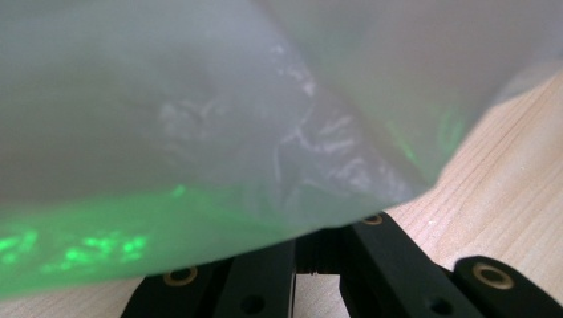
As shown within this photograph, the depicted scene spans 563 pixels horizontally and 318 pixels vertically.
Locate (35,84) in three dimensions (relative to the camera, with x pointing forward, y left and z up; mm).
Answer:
(124, 107, 33)

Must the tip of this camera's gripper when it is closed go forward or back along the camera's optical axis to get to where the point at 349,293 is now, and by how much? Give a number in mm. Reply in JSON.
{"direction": "back", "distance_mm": 43}

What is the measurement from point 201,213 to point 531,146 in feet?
0.602

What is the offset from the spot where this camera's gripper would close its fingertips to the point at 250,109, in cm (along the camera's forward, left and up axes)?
(2.8, 2.5, 3.2)

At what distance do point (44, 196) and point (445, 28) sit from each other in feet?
0.809

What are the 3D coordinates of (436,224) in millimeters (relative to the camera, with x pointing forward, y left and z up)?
(128, -69, -29)

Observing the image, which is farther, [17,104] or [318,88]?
[318,88]

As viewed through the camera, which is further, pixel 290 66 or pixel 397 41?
pixel 397 41

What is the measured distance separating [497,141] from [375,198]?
10.3 centimetres

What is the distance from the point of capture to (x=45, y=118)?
0.388 ft

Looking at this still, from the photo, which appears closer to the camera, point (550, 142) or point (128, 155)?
point (128, 155)

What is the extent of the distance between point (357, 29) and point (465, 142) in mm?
95

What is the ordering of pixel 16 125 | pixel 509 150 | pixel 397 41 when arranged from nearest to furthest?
pixel 16 125 → pixel 509 150 → pixel 397 41

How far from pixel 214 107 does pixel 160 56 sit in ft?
0.150

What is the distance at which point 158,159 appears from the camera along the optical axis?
0.379 feet

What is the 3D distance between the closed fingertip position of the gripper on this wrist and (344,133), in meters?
0.037

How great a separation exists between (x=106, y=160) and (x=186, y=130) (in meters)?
0.034

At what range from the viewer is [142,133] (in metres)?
0.125

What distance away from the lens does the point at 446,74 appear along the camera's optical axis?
7.12 inches

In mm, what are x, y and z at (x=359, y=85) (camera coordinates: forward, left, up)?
(165, -44, 42)

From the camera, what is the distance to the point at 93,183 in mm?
102

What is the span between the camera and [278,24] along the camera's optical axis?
176 mm

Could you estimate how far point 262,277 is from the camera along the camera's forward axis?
5.5cm

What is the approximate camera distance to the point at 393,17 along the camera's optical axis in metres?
0.198

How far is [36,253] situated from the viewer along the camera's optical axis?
0.084 meters

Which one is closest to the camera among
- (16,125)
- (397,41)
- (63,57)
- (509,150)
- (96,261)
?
(96,261)

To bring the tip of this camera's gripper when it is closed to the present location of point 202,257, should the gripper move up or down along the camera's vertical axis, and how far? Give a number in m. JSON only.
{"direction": "down", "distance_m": 0.020}
